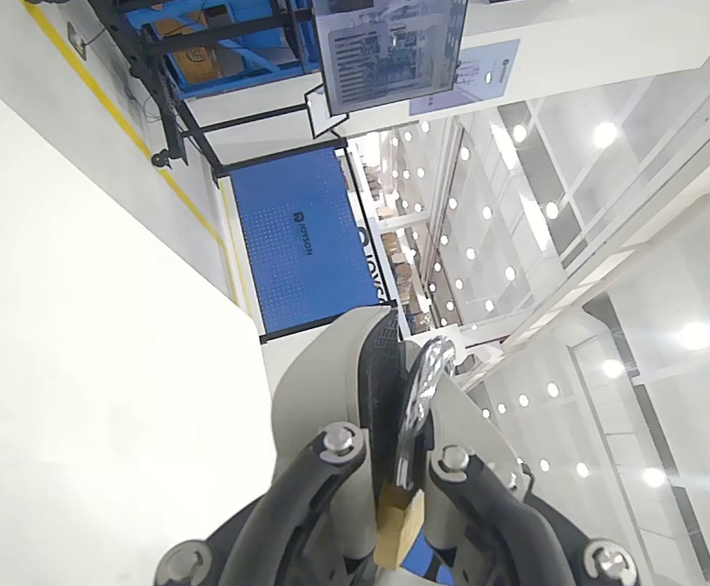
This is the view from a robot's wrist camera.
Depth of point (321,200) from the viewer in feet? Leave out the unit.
12
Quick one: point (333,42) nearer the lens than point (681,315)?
Yes.
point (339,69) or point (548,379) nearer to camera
point (339,69)
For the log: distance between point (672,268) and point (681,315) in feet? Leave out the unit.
2
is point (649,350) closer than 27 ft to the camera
Yes.
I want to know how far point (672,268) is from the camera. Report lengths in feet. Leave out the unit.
16
